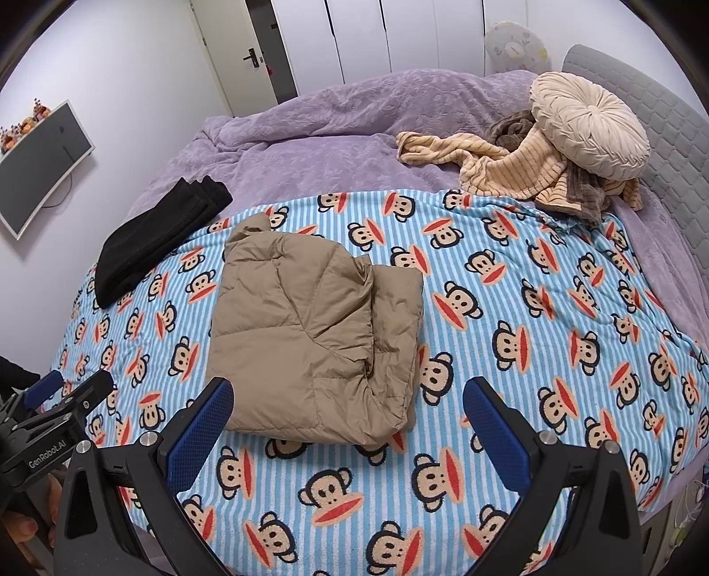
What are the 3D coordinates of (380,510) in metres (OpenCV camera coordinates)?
(0.042, 0.263, 0.269)

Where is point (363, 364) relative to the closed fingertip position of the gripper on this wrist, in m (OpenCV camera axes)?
(0.017, 0.033, 0.171)

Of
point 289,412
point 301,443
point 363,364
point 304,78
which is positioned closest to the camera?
point 289,412

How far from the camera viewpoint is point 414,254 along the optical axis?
1.645ft

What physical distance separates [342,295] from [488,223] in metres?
0.373

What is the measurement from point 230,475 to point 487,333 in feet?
1.475

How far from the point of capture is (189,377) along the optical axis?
0.415 m

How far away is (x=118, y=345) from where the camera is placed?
469mm

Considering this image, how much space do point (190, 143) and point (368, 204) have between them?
1.114 m

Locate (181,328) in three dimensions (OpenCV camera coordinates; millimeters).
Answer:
(-327, 52, 465)

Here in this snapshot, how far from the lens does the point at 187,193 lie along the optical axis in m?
0.667

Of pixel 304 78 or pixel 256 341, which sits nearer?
pixel 256 341

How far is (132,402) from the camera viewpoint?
15.48 inches

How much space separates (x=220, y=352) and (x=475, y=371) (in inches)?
14.19

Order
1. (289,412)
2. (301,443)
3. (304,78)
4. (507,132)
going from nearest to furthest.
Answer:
1. (289,412)
2. (301,443)
3. (507,132)
4. (304,78)

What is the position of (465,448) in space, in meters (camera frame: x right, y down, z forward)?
(0.159, 0.196, 0.304)

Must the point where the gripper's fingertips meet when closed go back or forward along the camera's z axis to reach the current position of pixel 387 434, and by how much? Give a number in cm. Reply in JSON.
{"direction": "forward", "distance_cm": 11.3}

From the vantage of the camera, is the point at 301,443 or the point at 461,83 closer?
the point at 301,443

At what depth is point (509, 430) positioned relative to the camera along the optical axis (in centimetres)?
7.1

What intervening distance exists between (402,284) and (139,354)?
550mm

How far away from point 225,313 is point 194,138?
4.222 feet

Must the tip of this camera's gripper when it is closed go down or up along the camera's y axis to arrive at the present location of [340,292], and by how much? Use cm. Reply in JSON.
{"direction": "up", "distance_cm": 5.0}

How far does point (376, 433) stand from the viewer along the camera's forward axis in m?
0.244

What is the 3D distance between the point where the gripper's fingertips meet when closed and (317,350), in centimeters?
18.3

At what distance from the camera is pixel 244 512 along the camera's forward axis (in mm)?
274

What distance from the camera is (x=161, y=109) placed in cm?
134.6

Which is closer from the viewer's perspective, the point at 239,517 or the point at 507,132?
the point at 239,517
